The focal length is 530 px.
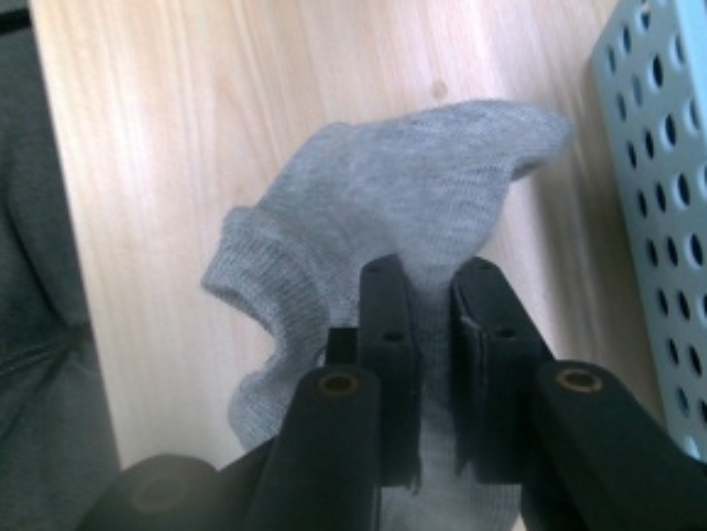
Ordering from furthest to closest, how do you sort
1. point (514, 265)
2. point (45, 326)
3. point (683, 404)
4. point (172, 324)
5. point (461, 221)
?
1. point (45, 326)
2. point (172, 324)
3. point (514, 265)
4. point (683, 404)
5. point (461, 221)

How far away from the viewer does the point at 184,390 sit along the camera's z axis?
0.204 meters

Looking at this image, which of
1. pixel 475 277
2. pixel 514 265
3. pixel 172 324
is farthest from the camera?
pixel 172 324

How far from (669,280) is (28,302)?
32.9 centimetres

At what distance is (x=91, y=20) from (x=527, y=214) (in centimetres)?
18.2

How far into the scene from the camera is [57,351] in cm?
34.6

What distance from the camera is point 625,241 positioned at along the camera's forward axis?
6.99 inches

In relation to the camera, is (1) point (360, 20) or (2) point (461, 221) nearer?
(2) point (461, 221)

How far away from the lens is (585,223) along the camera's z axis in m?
0.180

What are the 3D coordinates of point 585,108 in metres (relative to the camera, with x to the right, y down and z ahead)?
(0.081, -0.054, 0.180)

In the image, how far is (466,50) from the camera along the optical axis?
0.188 m

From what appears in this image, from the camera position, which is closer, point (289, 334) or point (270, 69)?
point (289, 334)

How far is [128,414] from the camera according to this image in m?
0.207

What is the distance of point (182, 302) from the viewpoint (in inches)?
8.04

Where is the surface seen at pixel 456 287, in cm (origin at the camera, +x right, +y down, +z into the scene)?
(1.9, 0.4, 9.8)

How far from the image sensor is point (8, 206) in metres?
0.299

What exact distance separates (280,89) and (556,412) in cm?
16.7

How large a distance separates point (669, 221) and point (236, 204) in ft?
0.469

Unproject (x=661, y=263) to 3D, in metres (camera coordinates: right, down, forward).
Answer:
(0.088, -0.001, 0.148)

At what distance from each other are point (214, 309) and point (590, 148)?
0.148 m

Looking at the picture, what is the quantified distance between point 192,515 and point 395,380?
34mm

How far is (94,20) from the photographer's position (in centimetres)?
21.0
